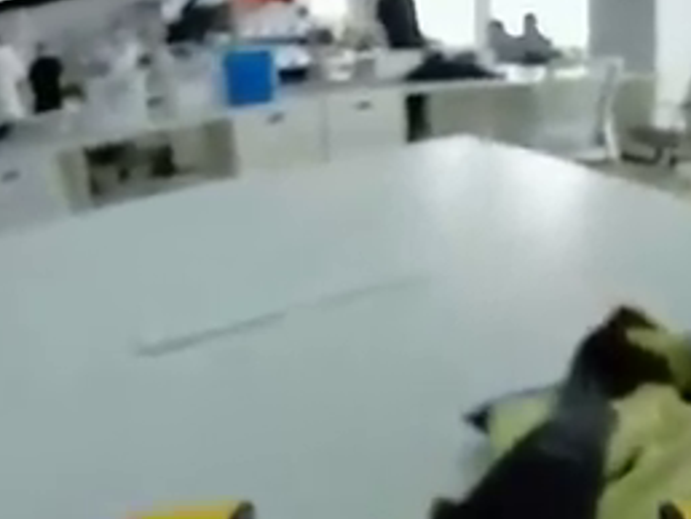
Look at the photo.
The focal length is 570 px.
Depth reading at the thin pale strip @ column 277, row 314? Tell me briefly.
Maybe 52.7 centimetres.
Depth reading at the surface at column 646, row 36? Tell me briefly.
Maybe 364.9 centimetres.
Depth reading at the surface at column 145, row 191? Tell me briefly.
Maybe 412.5 centimetres.
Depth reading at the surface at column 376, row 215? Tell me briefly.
Maybe 77.2 centimetres.
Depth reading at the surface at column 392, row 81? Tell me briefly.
Maybe 284.4 centimetres.
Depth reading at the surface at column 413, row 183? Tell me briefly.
Maybe 92.2 centimetres.
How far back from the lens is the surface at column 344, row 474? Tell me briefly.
It's roughly 31.9 centimetres from the lens.
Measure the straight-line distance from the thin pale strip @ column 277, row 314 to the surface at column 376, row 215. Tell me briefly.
28.8 centimetres
